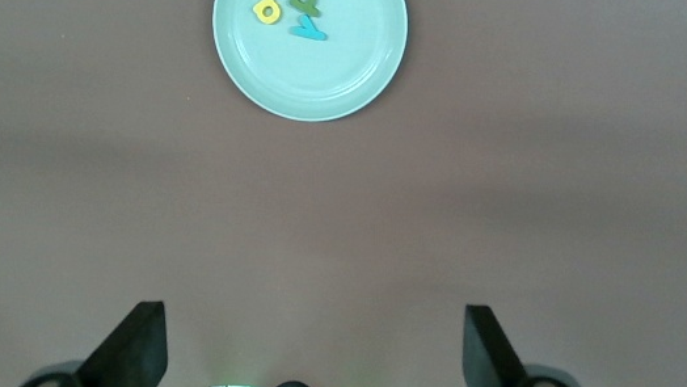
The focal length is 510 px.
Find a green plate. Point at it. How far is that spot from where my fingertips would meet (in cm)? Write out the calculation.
Where the fingertips would meet: pixel (319, 316), depth ≈ 16.4 cm
Green plate: pixel (302, 76), depth ≈ 55.5 cm
Forward = object depth - fingertip depth = 55.5 - 16.4 = 39.1 cm
Right of the fingertips ≈ -4.5 cm
Down from the fingertips ≈ -12.0 cm
Straight-line distance = √(forward² + right² + down²) = √(39.1² + (-4.5)² + (-12.0)²) = 41.1 cm
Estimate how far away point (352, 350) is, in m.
0.670
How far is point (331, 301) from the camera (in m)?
0.646
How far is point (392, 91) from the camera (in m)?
0.563
